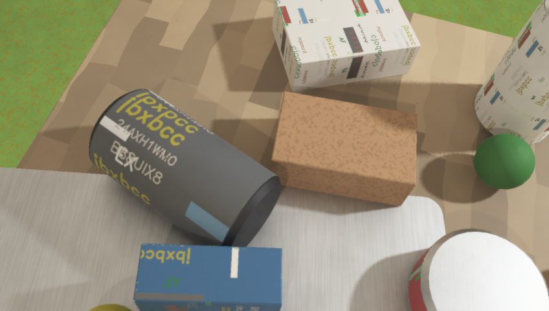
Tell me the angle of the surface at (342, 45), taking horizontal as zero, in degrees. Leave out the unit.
0
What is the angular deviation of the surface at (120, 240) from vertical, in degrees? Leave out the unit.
90
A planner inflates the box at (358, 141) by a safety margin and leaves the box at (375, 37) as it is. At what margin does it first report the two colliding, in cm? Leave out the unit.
3
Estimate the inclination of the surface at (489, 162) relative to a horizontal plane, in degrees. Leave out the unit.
64
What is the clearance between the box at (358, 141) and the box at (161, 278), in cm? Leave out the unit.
7
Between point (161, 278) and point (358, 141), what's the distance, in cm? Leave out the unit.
17
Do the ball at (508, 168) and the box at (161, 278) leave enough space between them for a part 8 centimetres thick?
Yes
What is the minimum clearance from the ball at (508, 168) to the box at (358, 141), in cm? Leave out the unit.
5
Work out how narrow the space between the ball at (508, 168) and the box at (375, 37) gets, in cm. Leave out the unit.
9
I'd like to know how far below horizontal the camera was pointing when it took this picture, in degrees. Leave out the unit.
60
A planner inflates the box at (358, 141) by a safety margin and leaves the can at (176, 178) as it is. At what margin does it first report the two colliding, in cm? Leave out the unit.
1
